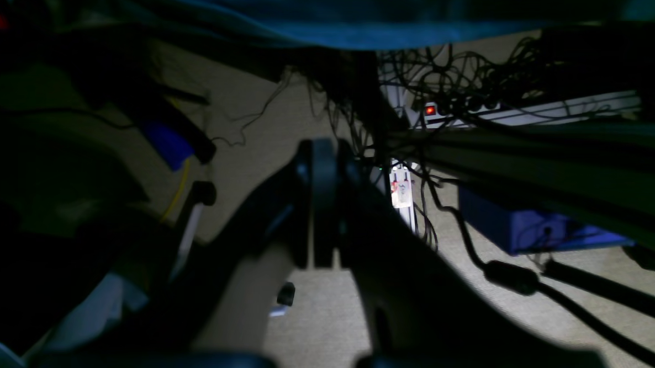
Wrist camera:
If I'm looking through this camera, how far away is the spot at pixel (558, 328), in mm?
Roughly 1006 mm.
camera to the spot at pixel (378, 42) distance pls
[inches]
Roughly 6.7 in.
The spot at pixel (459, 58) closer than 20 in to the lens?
No.
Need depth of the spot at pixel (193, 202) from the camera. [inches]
Roughly 35.5 in.
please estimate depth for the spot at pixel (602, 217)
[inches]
Roughly 7.1 in.
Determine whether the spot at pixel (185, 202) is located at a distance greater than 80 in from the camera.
No.
